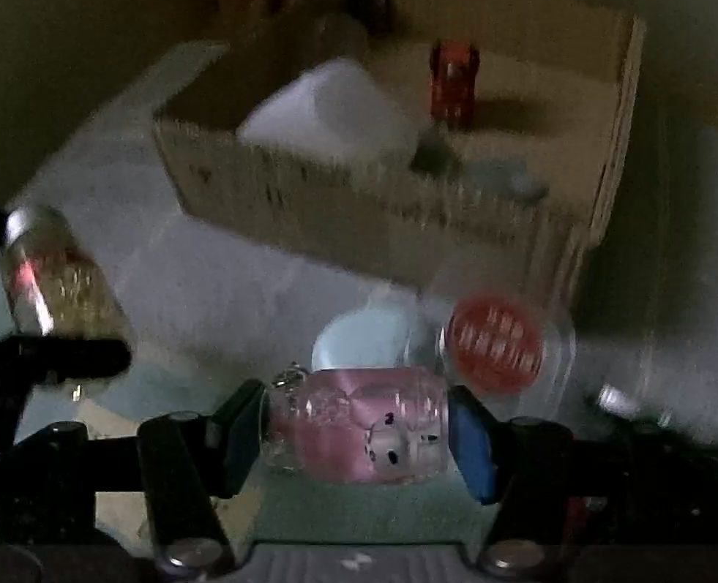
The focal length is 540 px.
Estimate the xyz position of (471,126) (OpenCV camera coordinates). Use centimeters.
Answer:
(7.6, -11.1, 35.3)

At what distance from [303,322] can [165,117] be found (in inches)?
5.74

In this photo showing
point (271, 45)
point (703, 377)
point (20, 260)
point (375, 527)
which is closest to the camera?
point (20, 260)

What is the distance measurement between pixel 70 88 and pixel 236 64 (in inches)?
14.87

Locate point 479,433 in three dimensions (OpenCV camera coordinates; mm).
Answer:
(24, 28, 103)

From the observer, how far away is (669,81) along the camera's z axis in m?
0.748

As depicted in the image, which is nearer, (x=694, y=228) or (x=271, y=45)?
(x=694, y=228)

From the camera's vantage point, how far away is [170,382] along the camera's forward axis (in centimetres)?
27.0

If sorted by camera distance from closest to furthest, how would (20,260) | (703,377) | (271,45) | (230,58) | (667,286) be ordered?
(20,260)
(703,377)
(667,286)
(230,58)
(271,45)

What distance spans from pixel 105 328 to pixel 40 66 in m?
0.523

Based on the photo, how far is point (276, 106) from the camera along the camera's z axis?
25.8 centimetres

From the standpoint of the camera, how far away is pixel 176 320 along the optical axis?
0.963 ft

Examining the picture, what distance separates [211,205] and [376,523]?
20.3 centimetres

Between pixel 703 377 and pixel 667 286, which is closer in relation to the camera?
pixel 703 377

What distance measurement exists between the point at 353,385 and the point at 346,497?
0.401 ft

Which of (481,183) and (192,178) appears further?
(192,178)

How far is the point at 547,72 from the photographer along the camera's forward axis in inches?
15.30

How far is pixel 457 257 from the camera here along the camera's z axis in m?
0.251

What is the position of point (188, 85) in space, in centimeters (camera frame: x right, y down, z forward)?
(-10.4, -12.4, 30.3)

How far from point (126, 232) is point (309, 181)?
0.153 meters

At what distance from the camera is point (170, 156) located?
0.294m

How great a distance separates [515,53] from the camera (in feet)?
1.312

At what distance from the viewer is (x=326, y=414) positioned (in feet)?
0.412
